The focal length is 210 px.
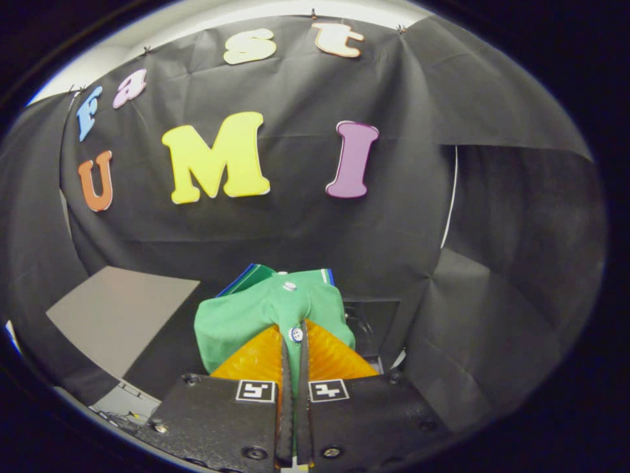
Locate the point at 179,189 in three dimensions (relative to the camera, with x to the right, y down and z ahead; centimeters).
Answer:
(-45.2, -18.6, 59.0)

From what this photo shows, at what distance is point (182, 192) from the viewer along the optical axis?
59.7cm

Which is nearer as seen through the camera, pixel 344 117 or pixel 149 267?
pixel 344 117

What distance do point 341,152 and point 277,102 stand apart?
271 mm

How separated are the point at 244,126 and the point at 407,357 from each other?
46.34 inches

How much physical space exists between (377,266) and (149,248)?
3.047 ft

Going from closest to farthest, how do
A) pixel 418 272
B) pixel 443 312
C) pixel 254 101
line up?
pixel 254 101, pixel 443 312, pixel 418 272

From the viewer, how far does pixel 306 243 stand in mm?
740

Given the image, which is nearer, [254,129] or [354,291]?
[254,129]

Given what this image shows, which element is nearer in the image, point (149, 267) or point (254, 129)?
point (254, 129)

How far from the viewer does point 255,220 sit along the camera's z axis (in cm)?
68.1

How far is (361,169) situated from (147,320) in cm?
71.9

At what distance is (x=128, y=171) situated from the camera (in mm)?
531

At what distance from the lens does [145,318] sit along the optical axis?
25.3 cm

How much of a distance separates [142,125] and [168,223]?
47.1 centimetres

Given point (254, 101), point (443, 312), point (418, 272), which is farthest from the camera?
point (418, 272)

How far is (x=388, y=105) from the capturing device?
534 mm

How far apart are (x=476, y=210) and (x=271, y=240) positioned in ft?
2.245

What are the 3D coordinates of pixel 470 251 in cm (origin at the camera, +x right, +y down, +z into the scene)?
(48.1, 5.1, 51.7)

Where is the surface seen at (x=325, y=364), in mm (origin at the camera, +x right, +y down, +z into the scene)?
(6, 71, 84)

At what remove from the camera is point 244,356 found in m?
0.087

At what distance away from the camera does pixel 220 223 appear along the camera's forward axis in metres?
0.671

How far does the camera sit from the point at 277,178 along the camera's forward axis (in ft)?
2.041
